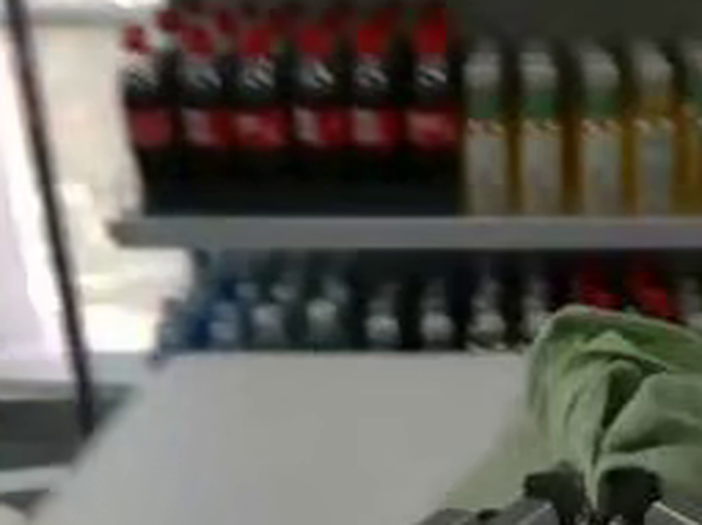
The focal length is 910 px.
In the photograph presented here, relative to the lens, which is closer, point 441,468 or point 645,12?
point 441,468

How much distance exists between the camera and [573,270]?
4.132ft

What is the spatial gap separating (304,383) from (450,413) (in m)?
0.106

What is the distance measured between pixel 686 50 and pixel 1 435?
5.462 feet

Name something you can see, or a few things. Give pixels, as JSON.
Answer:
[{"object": "green fabric", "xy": [648, 419]}]

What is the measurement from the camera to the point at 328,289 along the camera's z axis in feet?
4.267

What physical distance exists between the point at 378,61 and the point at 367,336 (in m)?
0.369

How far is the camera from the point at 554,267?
1303 mm

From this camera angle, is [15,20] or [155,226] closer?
[15,20]

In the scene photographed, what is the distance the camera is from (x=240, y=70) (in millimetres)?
1151

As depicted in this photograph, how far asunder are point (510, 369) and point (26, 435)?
1.724m

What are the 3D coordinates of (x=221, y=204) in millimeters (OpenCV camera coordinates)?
(-156, -73, 1208)

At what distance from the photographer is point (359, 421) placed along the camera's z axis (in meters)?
0.568

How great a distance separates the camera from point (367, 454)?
1.755 feet

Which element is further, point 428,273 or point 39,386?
point 39,386

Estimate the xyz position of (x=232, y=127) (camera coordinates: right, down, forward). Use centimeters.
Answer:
(-13.8, -16.5, 116.7)

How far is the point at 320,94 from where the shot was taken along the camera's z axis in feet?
3.732

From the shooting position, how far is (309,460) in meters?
0.535
